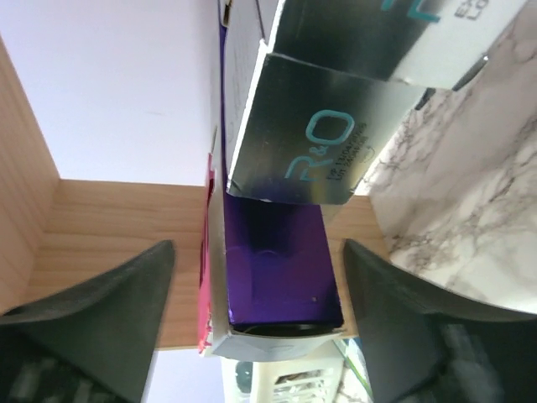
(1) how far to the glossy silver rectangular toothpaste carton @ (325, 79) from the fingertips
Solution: That's about 0.09 meters.
